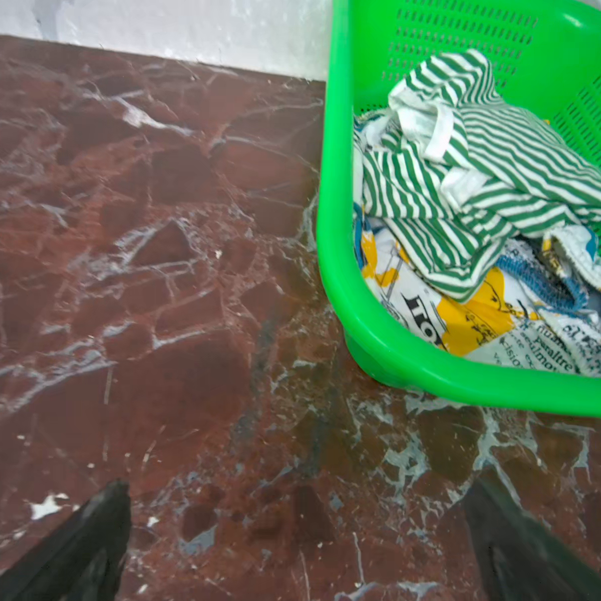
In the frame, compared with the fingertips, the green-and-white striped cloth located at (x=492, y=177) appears higher.
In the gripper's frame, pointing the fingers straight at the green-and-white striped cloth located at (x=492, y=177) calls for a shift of 14 cm right and 5 cm up.
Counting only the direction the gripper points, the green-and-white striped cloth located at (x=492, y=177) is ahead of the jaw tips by 18 cm.
